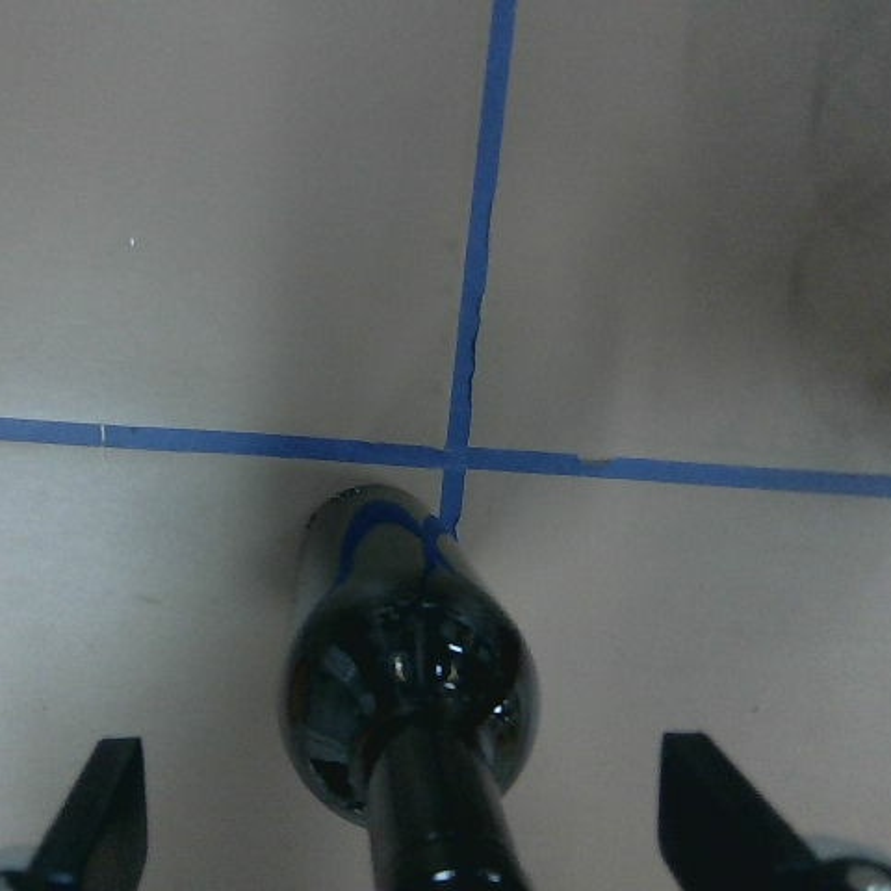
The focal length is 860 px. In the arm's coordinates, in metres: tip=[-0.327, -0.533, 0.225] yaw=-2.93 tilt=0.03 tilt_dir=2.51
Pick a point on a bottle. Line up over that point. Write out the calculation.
Bottle: pixel (409, 704)
Going straight down, the gripper lands at: (375, 649)
Gap right in the image ~ 0.007 m
Gap up in the image ~ -0.010 m
Image right, in the arm's axes = (cos(yaw), sin(yaw)) = (cos(-2.93), sin(-2.93)) = (-0.978, -0.210)
Image up, in the arm's axes = (-sin(yaw), cos(yaw)) = (0.210, -0.978)
Move = gap right * image right + gap up * image up = 0.007 * (-0.978, -0.210) + (-0.010) * (0.210, -0.978) = (-0.009, 0.008) m
New position = tip + move = (-0.327, -0.533) + (-0.009, 0.008) = (-0.336, -0.525) m
Length of the move = sqrt((-0.009)**2 + 0.008**2) = 0.012 m
Lined up already (within 0.02 m)? 0.012 < 0.02, so yes
